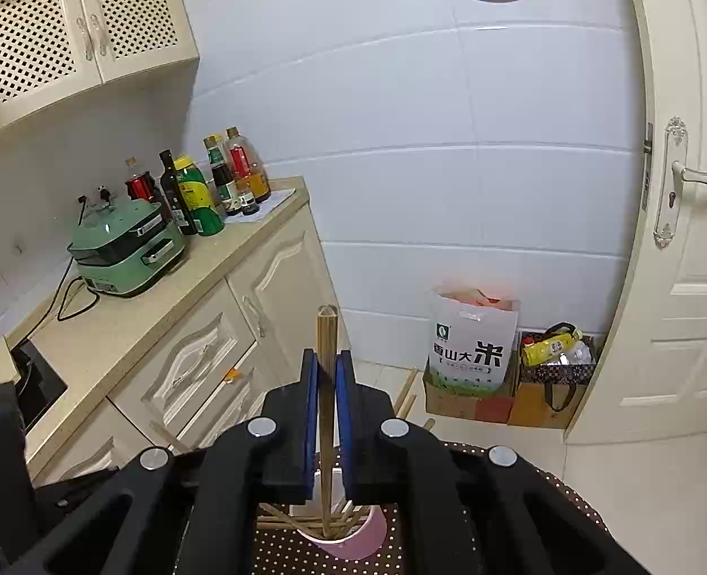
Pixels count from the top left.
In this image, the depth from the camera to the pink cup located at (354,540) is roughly 24.6 cm.
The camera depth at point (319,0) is 64.6 cm.
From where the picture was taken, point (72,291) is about 82.2 cm away.
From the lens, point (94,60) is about 55.3 cm away.
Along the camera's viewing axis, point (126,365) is 55.0 cm out.
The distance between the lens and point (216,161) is 92.1 cm.
